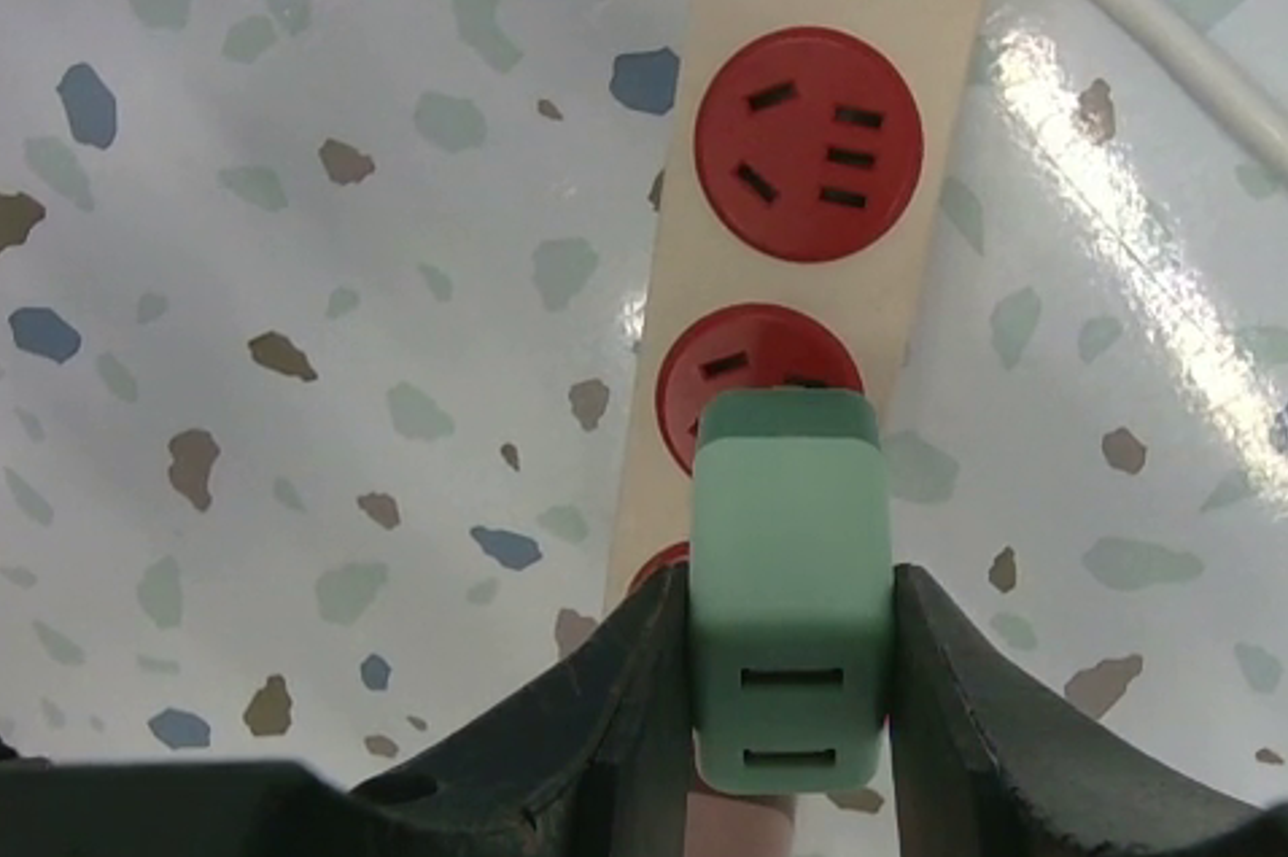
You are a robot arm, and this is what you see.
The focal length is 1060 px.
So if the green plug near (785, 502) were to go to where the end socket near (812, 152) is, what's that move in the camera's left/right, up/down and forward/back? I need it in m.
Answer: 0.004m to the right, 0.055m up, 0.031m forward
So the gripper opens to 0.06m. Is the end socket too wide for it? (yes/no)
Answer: no
